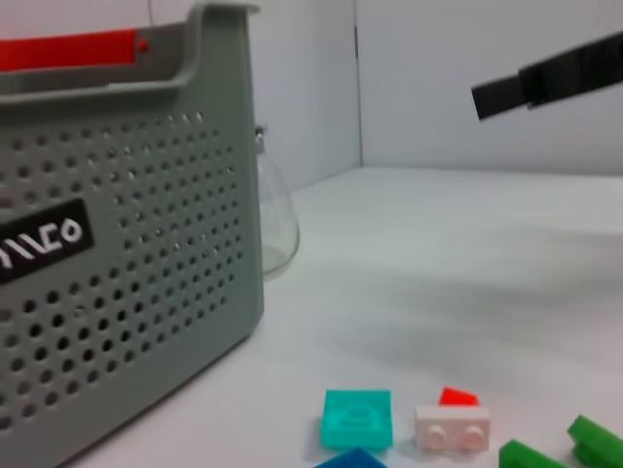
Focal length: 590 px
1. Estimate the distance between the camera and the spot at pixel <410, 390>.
Close to 31.1 cm.
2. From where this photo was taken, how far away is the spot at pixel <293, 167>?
Around 79.9 cm.
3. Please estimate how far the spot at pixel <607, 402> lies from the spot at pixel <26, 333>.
I'd say 26.6 cm.
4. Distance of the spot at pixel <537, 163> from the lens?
Maybe 79.8 cm.
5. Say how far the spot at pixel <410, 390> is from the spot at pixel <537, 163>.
approx 57.9 cm
